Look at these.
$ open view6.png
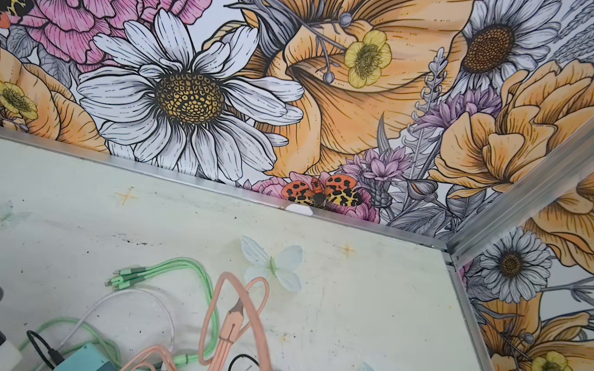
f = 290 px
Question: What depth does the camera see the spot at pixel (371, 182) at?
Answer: 21.5 inches

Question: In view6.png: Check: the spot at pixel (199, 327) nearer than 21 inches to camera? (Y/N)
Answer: Y

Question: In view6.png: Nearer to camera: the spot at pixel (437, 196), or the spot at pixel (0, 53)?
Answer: the spot at pixel (0, 53)

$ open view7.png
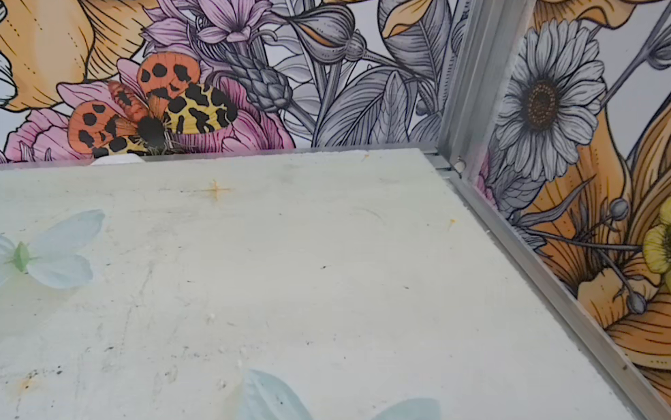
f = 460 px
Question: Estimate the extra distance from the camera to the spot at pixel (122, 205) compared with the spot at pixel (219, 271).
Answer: 1.8 inches

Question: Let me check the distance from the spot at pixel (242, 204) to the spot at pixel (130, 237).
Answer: 3.5 inches

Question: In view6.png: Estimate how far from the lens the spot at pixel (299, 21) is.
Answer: 15.0 inches

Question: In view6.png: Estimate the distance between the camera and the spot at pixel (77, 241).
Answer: 14.3 inches

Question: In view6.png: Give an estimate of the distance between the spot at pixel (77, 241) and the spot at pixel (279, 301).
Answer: 11.4 inches

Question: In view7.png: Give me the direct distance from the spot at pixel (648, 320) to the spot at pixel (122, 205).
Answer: 15.3 inches

